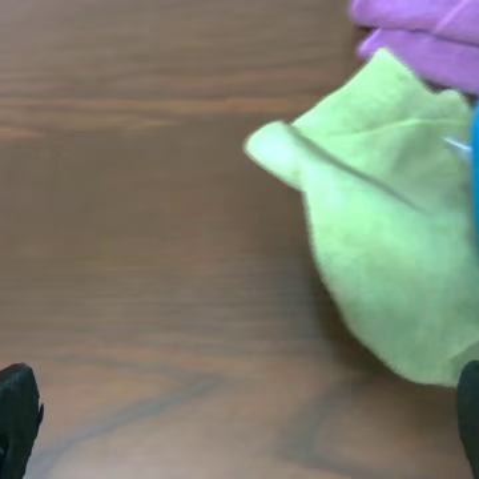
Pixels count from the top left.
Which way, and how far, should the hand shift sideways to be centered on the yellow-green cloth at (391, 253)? 6.9 cm to the right
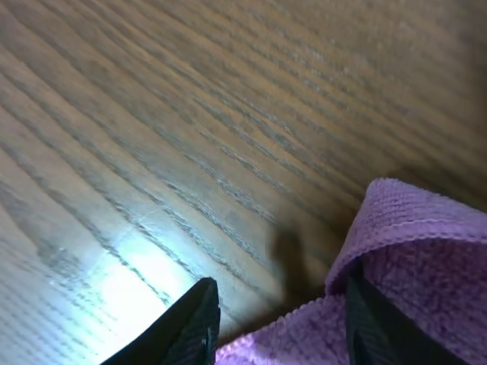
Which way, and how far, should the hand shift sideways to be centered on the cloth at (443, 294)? 5.5 cm to the right
